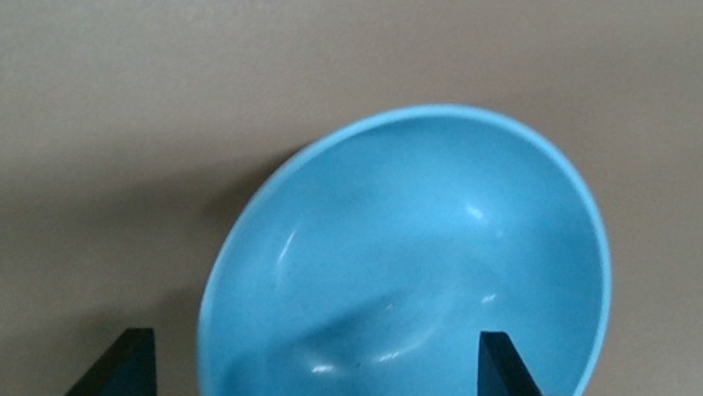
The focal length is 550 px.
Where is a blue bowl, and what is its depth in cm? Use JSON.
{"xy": [426, 228], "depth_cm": 20.9}
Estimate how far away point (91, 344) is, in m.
0.191
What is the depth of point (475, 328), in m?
0.214
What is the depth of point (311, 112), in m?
0.201
